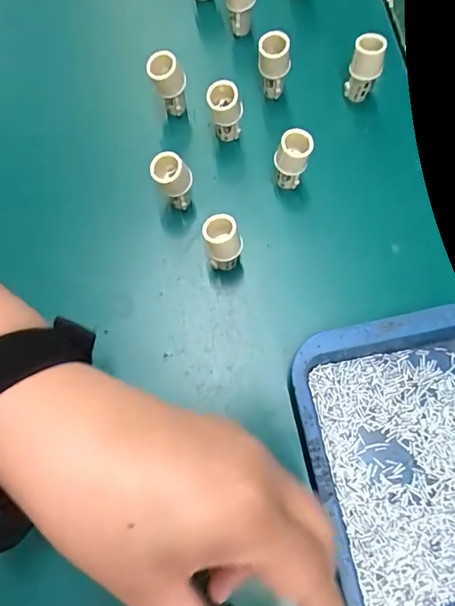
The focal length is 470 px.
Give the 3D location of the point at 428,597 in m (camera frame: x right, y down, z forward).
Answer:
(0.099, 0.145, 0.231)

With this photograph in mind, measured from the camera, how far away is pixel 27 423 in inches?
6.69

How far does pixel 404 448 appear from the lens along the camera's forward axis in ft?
0.844

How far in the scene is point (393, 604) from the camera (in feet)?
0.751

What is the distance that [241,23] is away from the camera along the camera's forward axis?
32.5 centimetres

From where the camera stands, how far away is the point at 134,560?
0.163m

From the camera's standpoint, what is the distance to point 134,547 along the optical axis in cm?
16.1

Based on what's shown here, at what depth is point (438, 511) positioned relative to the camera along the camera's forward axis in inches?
9.73

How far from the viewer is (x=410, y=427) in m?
0.259

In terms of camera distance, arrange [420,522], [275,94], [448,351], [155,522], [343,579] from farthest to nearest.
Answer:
1. [275,94]
2. [448,351]
3. [420,522]
4. [343,579]
5. [155,522]

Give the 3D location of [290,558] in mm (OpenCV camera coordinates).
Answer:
(22, 89, 164)

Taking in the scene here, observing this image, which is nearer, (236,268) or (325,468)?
(325,468)

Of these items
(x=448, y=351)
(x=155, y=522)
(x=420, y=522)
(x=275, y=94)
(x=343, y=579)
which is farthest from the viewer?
(x=275, y=94)

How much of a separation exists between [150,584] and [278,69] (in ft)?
0.927

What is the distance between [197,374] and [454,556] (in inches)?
6.45

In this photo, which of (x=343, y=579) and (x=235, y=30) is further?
(x=235, y=30)

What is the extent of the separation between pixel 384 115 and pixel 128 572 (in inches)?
12.48

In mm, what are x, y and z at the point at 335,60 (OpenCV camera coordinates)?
(77, -171, 332)

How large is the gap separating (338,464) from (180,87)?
24.1 centimetres

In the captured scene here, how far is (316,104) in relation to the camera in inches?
12.75

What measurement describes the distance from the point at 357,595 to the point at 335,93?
0.991 feet

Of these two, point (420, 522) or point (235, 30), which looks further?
point (235, 30)

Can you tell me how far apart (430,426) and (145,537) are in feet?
0.561
